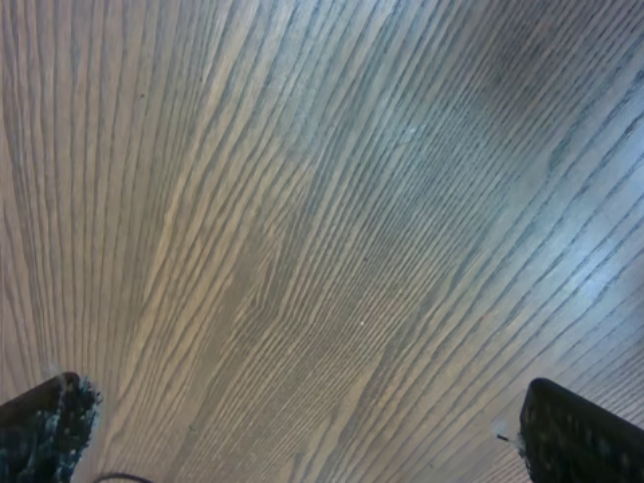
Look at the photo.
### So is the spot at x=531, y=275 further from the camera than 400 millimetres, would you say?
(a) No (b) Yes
(a) No

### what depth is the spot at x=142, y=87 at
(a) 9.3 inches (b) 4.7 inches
(a) 9.3 inches

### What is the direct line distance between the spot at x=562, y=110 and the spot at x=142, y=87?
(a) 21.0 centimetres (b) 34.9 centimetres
(a) 21.0 centimetres

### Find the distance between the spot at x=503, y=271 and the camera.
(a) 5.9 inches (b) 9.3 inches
(b) 9.3 inches

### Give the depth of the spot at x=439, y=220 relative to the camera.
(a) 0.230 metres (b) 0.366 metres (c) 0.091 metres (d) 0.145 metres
(a) 0.230 metres

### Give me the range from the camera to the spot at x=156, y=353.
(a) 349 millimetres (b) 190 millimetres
(a) 349 millimetres

